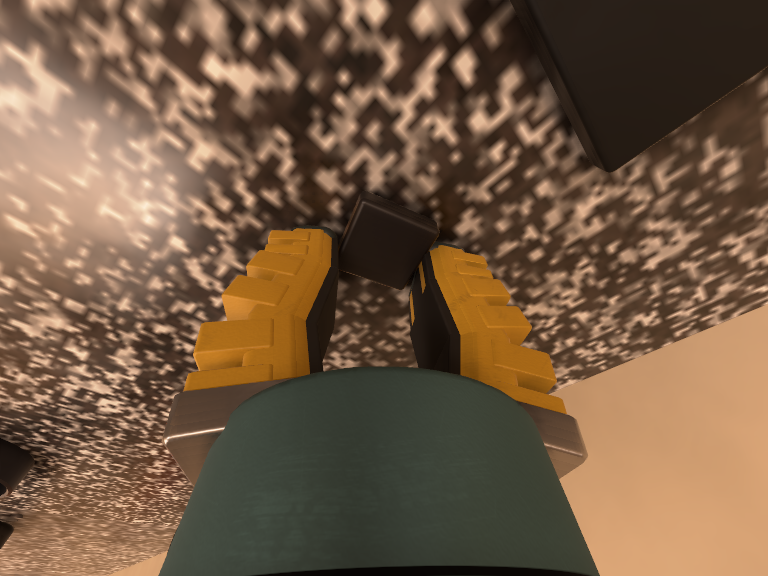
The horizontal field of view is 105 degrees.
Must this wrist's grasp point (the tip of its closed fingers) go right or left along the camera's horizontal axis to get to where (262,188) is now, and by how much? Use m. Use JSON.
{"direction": "left", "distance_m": 0.041}

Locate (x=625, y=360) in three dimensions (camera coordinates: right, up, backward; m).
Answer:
(0.148, -0.044, -0.181)

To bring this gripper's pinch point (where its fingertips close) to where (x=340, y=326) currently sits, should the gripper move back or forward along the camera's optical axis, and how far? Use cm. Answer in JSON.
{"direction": "forward", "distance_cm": 3.5}

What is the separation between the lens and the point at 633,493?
31.8cm

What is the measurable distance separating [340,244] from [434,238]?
0.036 m

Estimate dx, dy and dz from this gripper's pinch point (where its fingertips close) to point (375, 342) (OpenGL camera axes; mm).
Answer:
(-2, -32, -44)

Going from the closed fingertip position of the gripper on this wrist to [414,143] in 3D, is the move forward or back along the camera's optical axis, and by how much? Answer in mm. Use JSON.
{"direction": "back", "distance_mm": 20}

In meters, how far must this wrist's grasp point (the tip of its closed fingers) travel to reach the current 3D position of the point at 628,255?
0.112

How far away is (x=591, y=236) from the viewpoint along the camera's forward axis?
0.123 m

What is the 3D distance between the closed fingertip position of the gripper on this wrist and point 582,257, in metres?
0.092

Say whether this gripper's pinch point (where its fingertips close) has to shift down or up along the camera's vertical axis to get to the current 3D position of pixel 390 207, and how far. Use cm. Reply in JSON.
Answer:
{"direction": "up", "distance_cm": 2.6}

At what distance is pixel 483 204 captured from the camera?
0.112 m

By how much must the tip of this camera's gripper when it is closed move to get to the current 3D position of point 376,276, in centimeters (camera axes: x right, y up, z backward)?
(0.0, 0.3, -0.2)

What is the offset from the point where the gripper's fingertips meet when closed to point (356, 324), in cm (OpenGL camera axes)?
(-1.1, -2.1, -3.5)

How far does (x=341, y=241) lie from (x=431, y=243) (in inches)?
1.35

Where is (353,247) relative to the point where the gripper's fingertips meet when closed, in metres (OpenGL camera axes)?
(-0.009, 0.013, 0.007)

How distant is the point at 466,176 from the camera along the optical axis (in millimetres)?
105

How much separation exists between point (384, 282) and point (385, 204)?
0.107 feet

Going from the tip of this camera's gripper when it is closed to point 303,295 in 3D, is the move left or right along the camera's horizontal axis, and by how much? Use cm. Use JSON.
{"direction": "left", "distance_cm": 1.9}

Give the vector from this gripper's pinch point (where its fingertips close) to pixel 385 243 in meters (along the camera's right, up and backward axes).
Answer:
(0.003, 0.015, 0.008)
